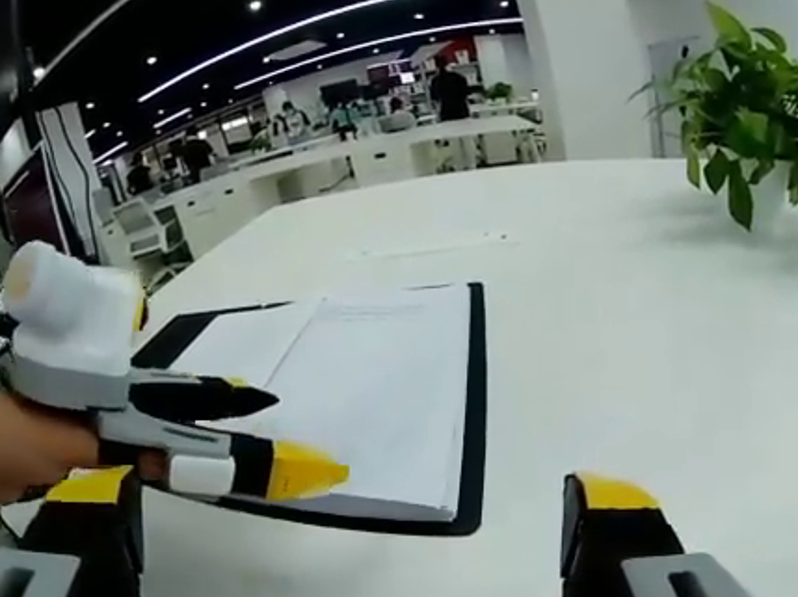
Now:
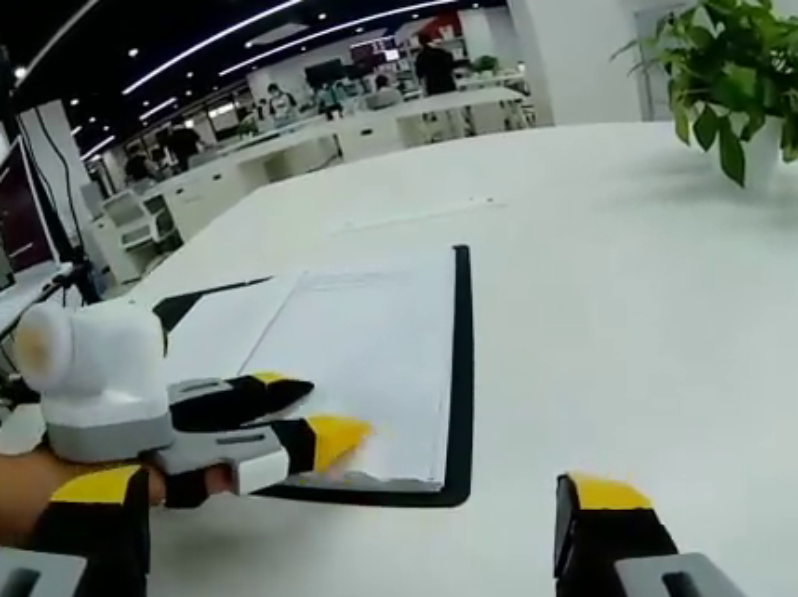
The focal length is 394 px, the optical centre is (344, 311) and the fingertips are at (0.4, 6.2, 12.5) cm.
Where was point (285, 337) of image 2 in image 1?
[304, 365]
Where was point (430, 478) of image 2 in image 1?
[443, 507]
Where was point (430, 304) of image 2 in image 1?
[445, 340]
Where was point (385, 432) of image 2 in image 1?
[402, 463]
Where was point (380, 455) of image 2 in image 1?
[395, 484]
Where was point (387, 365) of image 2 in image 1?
[403, 399]
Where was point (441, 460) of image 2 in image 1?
[454, 490]
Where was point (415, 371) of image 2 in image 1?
[428, 406]
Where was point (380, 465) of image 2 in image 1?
[394, 492]
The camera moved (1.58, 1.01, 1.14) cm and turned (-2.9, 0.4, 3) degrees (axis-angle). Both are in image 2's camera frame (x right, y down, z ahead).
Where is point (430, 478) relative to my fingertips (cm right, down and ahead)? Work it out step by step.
Same point in image 1: (443, 507)
Lens distortion: too large to triangulate
Depth ≈ 20.0 cm
Right of the camera ≈ 4.8 cm
Down from the camera ≈ 9.2 cm
Offset = (right, down, depth) − fingertips = (4.8, 9.2, 20.0) − (0.4, 6.2, 12.5) = (4.4, 3.0, 7.5) cm
If I closed now, would that point be between the fingertips? no
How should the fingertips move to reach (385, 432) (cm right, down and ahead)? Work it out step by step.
Same point in image 1: (402, 463)
Lens distortion: too large to triangulate
Depth ≈ 23.7 cm
Right of the camera ≈ 2.6 cm
Down from the camera ≈ 7.5 cm
Offset = (right, down, depth) − fingertips = (2.6, 7.5, 23.7) − (0.4, 6.2, 12.5) = (2.2, 1.3, 11.2) cm
If I closed now, would that point be between the fingertips? no
